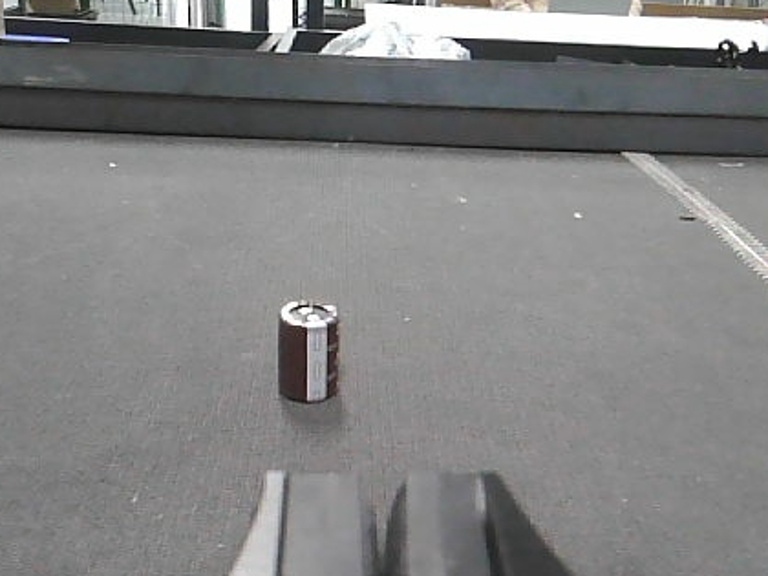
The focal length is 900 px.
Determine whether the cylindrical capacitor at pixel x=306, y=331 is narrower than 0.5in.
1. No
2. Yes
1.
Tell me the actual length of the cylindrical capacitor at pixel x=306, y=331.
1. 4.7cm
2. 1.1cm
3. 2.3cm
1.
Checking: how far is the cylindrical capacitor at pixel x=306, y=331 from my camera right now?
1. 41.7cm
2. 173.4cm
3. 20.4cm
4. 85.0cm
1.
